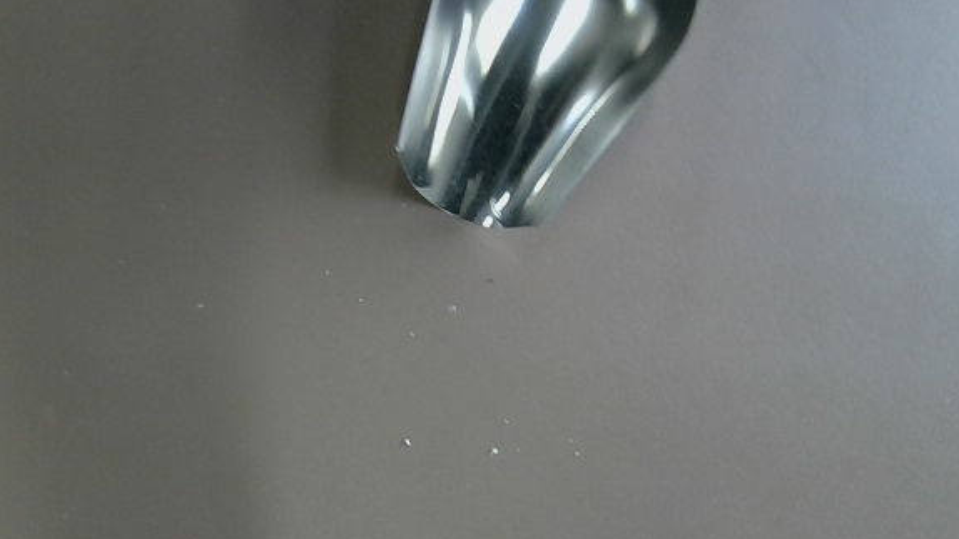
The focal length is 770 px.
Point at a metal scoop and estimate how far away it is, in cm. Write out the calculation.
Pixel: (563, 0)
Edge pixels: (428, 16), (651, 80)
Apparent span = √((651 − 428)² + (80 − 16)²) = 232 px
Physical span ≈ 9.2 cm
Distance from the camera = focal length × physical span ÷ apparent span = 770 × 9.2 ÷ 232 = 30.5 cm
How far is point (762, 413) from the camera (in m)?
0.360
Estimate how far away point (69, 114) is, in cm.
31.0
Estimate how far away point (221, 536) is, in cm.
33.5
